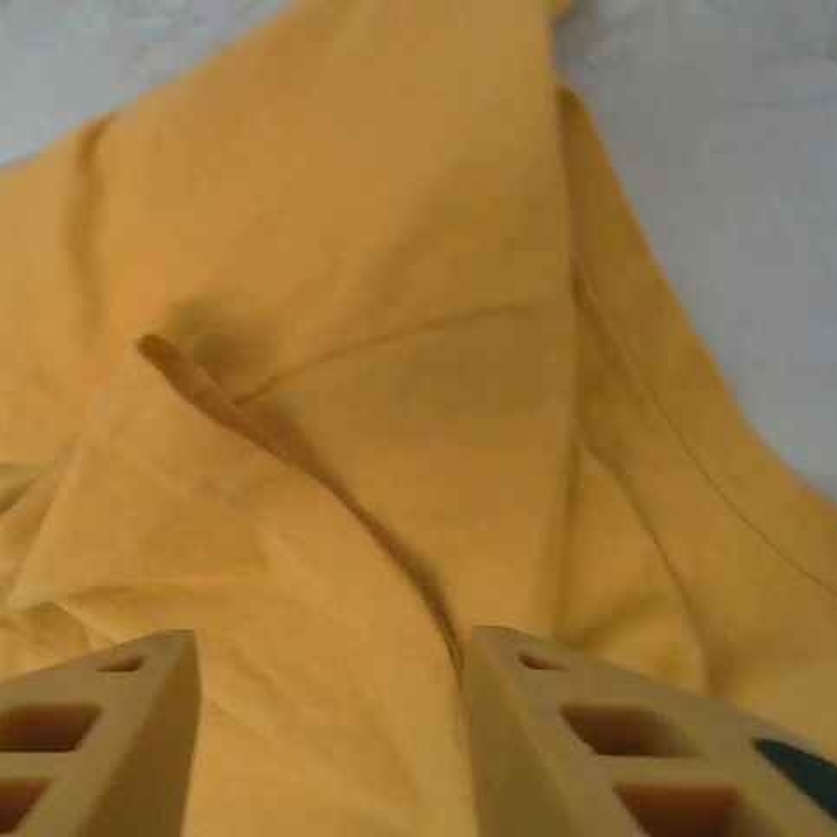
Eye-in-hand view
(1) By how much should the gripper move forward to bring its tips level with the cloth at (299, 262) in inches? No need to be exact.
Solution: The approach-axis offset between the TCP and the cloth at (299, 262) is 5 in.
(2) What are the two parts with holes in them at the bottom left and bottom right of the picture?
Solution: Gripper fingers
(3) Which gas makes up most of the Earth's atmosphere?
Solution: Nitrogen
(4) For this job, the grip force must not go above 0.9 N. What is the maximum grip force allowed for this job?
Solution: 0.9 N
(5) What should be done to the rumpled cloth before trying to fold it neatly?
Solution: Spread it out flat
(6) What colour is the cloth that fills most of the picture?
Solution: The cloth is a yellow-orange colour.
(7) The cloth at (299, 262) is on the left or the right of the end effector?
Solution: Compared with the jaws, the cloth at (299, 262) is off to the left.
